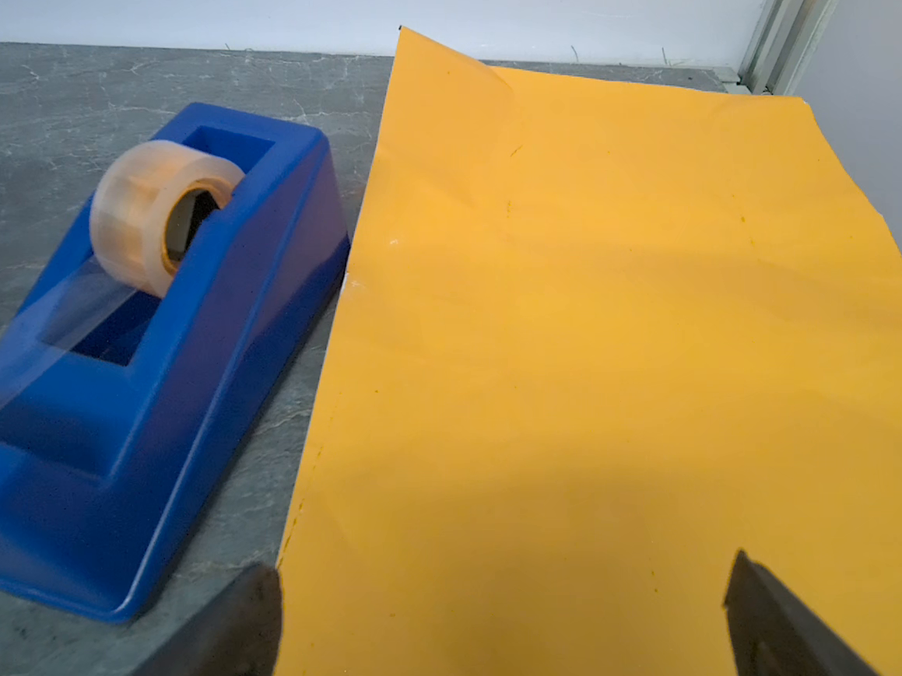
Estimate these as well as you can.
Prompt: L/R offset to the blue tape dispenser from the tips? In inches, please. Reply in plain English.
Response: The lateral shift required before the jaws line up with the blue tape dispenser is 4.0 inches to the left.

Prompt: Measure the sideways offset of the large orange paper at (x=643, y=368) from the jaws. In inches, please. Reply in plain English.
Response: Lining my fingers up with the large orange paper takes a sideways move of 2.4 inches to the right.

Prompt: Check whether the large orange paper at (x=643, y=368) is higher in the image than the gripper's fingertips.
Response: Yes.

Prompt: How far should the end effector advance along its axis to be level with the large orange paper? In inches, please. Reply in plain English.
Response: To be level with the large orange paper, the gripper must still advance 4.8 inches.

